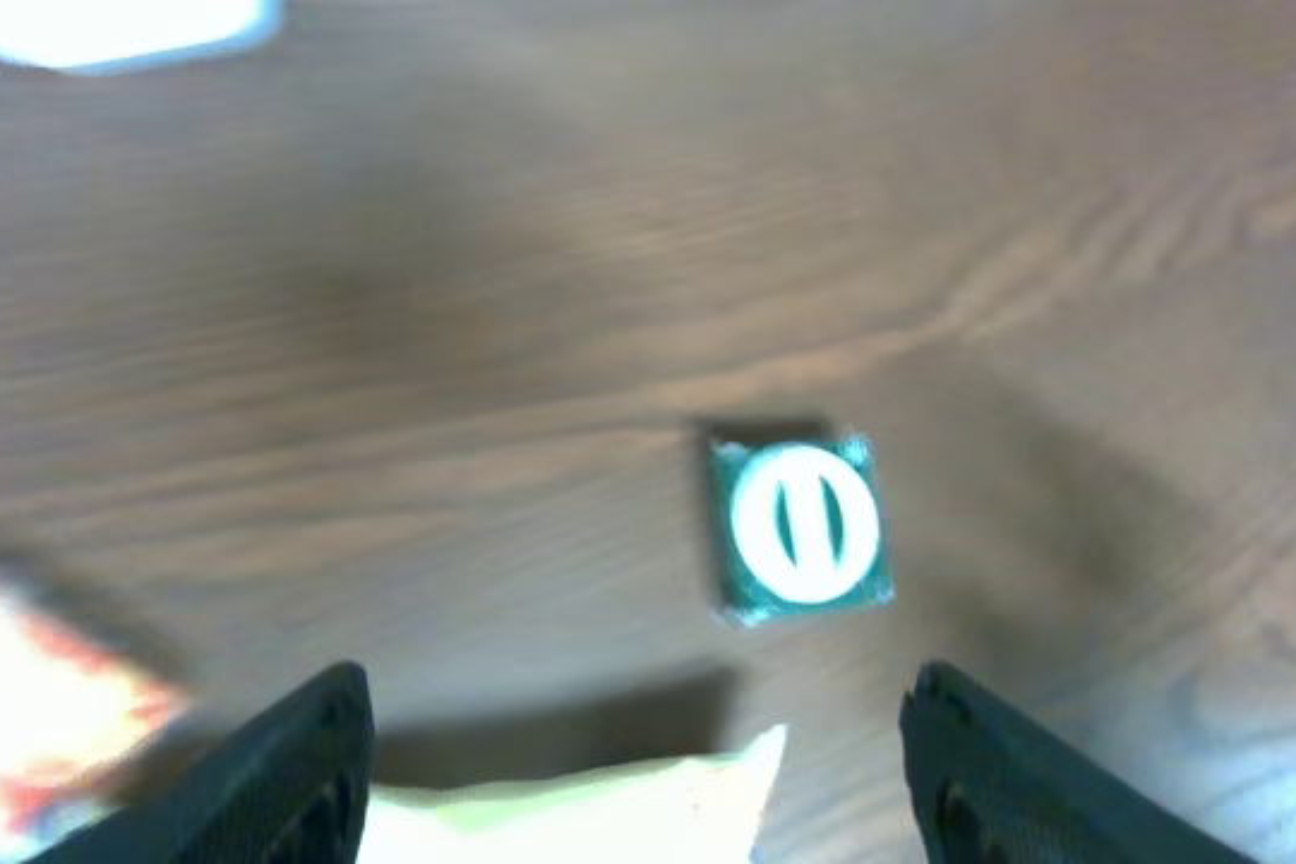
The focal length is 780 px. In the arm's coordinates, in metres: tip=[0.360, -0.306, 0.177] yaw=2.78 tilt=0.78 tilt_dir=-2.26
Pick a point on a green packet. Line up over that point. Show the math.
Green packet: at (668, 812)
Spot straight below the gripper: (462, 669)
Gap right in the picture ≈ 0.059 m
Gap up in the picture ≈ -0.040 m
Picture right, in the arm's axes = (cos(yaw), sin(yaw)) = (cos(2.78), sin(2.78)) = (-0.935, 0.354)
Picture up, in the arm's axes = (-sin(yaw), cos(yaw)) = (-0.354, -0.935)
Move = gap right * picture right + gap up * picture up = 0.059 * (-0.935, 0.354) + (-0.040) * (-0.354, -0.935) = (-0.041, 0.058) m
Target = tip + move = (0.360, -0.306) + (-0.041, 0.058) = (0.319, -0.248) m
Length of the move = sqrt((-0.041)^2 + 0.058^2) = 0.071 m
Lined up before the move (within 0.02 m)? 0.071 >= 0.02, so no
